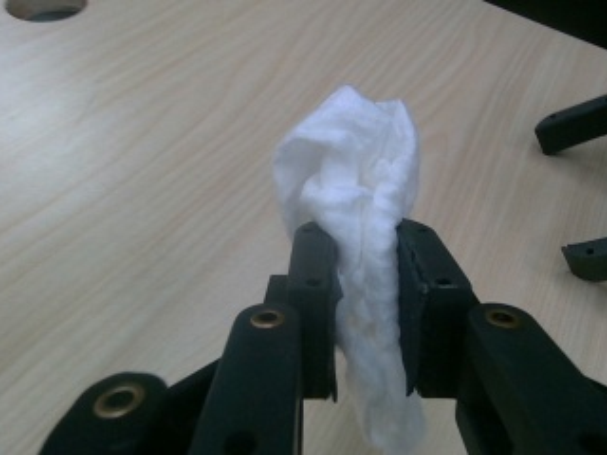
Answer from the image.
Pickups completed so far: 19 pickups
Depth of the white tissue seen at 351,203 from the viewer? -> around 9.8 cm
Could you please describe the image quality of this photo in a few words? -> Slightly soft and grainy
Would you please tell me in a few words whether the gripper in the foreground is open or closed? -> Closed on a white item
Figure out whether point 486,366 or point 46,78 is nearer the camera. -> point 486,366
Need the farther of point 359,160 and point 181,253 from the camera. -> point 181,253
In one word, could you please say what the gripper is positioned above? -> Table
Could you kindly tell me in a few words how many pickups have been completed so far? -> 19 pickups
